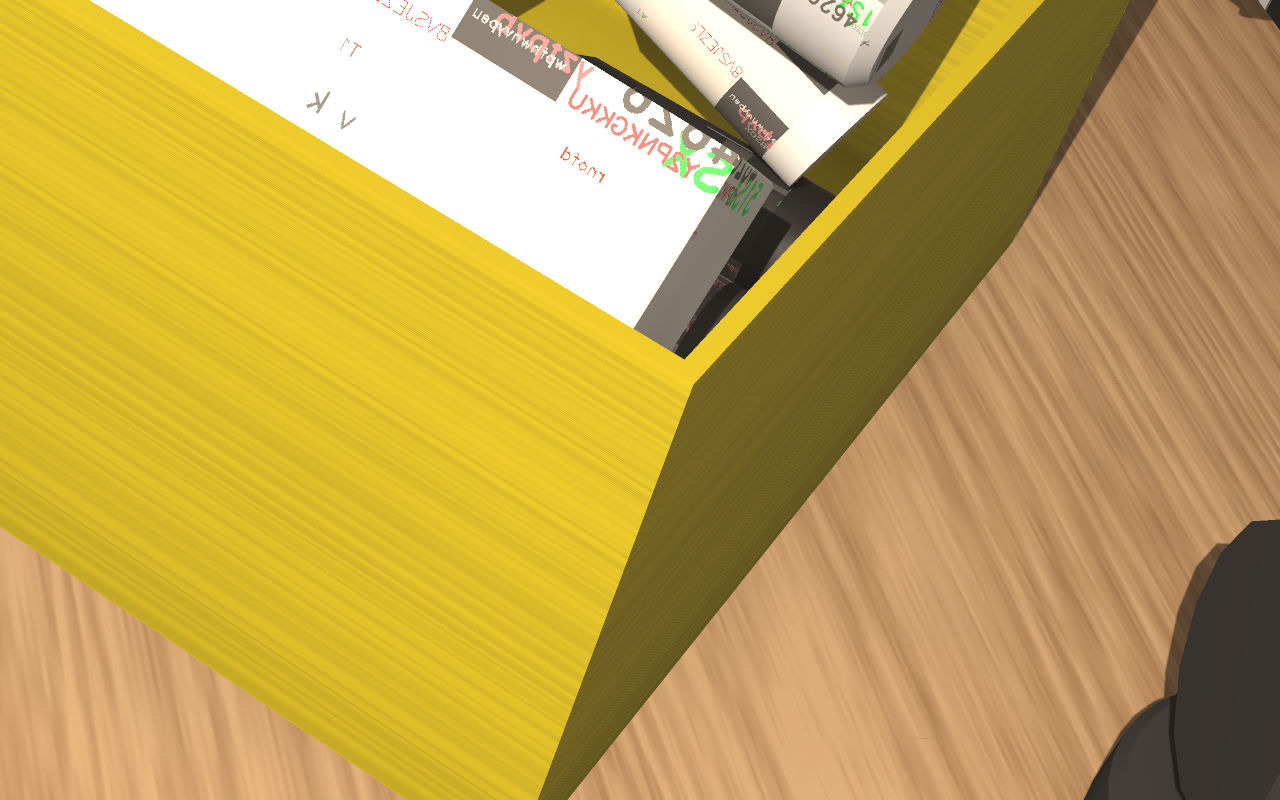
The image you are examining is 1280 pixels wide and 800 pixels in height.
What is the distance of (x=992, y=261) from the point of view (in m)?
0.962

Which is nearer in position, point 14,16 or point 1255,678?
point 14,16

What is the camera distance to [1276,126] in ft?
3.601

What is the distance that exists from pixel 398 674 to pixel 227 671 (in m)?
0.075

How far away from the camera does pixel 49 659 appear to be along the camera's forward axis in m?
0.726

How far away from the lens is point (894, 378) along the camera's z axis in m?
0.887

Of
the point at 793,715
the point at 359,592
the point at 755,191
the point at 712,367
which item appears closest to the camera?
the point at 712,367

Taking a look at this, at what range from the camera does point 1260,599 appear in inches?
27.26

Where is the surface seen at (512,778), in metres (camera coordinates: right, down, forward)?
(-0.038, 0.112, 0.687)

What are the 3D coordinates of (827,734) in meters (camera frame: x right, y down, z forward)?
(0.063, 0.113, 0.780)

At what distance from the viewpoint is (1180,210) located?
103.3cm

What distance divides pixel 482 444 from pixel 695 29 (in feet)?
0.922

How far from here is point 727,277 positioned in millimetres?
874

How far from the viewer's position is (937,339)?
3.061 feet

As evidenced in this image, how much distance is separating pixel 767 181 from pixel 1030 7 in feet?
0.323

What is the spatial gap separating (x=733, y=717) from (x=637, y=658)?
8.0 cm

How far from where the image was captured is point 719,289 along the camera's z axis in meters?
0.833

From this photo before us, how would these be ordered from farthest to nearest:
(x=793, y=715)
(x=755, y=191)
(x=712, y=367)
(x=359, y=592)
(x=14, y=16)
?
(x=793, y=715) → (x=755, y=191) → (x=359, y=592) → (x=14, y=16) → (x=712, y=367)

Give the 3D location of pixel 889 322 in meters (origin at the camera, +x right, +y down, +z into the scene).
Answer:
(0.086, -0.027, 0.795)

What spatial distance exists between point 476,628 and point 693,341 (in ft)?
0.648

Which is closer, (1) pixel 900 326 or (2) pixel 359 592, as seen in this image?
(2) pixel 359 592

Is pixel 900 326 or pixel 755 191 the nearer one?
pixel 755 191

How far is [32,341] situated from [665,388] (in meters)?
0.226
